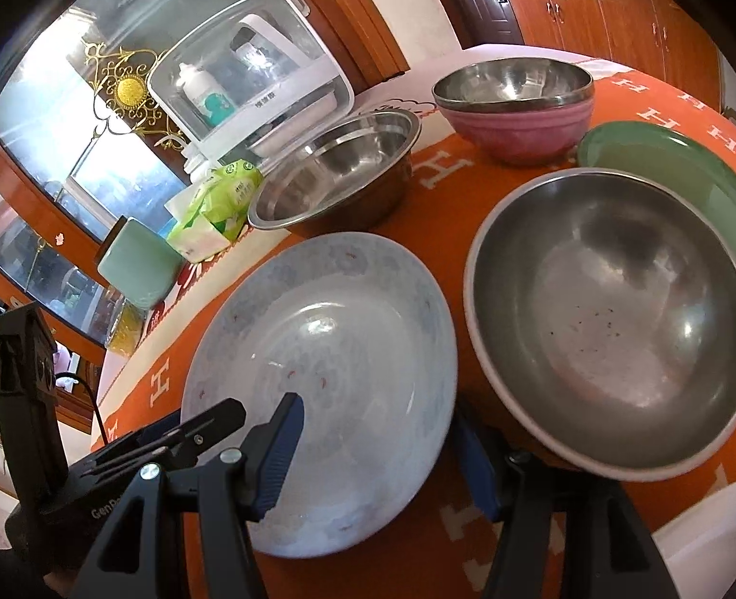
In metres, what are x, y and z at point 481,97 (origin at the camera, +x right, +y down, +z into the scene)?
(0.086, -0.159, 0.176)

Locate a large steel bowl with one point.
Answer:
(613, 322)

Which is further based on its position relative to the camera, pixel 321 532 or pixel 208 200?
pixel 208 200

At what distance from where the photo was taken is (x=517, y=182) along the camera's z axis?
172 millimetres

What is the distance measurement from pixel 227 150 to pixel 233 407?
1.269ft

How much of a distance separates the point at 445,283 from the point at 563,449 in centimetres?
11.4

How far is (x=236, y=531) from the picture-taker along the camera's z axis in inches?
1.70

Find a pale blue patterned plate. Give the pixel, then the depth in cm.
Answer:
(334, 375), 14.8 cm

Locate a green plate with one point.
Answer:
(670, 178)

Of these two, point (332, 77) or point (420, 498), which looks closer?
point (420, 498)

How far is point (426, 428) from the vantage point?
0.103 metres

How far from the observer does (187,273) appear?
36.3 cm

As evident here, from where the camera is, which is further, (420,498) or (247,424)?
(247,424)

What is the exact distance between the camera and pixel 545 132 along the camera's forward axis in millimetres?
131

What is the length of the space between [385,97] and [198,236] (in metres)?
0.361

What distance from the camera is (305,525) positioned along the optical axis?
0.097 metres

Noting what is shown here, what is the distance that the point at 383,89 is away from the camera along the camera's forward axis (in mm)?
435

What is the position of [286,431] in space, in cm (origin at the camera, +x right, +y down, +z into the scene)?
(-2.8, 4.5, 9.1)

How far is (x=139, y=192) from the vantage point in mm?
449

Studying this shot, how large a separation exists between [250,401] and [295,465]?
56 mm
